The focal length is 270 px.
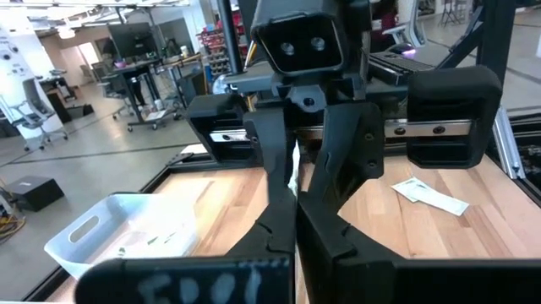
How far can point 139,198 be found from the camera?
49.2 cm

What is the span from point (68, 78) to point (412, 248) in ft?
18.99

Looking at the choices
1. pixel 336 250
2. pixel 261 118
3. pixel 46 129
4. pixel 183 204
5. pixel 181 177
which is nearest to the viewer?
pixel 336 250

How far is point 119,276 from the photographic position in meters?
0.04

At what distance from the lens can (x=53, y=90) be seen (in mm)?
4481

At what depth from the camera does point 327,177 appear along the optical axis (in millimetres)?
139

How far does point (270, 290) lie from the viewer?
37mm

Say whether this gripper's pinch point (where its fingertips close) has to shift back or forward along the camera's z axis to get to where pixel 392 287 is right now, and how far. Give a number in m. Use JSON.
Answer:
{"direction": "back", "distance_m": 0.071}

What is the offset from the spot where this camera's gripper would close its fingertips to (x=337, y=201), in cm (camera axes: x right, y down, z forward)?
(2.4, 0.6, 3.6)

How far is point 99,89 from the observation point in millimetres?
5033

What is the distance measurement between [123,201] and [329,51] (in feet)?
1.62

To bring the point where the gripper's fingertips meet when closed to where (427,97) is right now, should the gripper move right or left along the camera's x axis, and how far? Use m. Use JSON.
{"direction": "right", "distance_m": 0.069}

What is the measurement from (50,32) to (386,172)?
576.7 cm

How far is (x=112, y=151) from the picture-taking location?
356.5 centimetres

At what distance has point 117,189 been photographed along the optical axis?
2.59 metres

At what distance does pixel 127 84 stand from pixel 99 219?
424.7 centimetres

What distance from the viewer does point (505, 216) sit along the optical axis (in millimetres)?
381

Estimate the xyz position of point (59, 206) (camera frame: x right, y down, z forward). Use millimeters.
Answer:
(-1982, 486, 2516)

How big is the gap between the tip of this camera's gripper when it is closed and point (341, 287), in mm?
53

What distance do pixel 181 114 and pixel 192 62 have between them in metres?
0.89

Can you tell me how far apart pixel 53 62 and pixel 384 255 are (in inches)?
231.28

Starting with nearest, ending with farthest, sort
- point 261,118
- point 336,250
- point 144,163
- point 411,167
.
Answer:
point 336,250, point 261,118, point 411,167, point 144,163

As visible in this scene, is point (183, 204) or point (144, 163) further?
point (144, 163)

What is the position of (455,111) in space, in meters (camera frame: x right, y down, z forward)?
(0.099, -0.023, 0.147)

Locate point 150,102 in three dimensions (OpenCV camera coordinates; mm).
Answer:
(-2090, -880, 4636)

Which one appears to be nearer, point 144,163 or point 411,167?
point 411,167

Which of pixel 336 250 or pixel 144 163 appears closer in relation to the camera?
pixel 336 250
